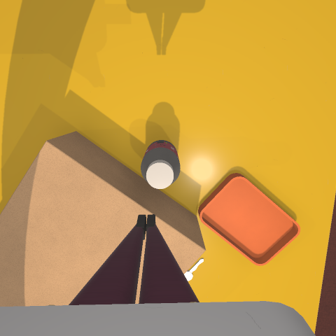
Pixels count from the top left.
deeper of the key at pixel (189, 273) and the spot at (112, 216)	key at pixel (189, 273)
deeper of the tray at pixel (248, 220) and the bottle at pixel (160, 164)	tray
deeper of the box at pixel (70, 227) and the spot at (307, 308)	spot at (307, 308)
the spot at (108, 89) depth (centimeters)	34.2
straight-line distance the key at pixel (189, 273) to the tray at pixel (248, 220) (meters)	0.133
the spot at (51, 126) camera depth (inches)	14.0
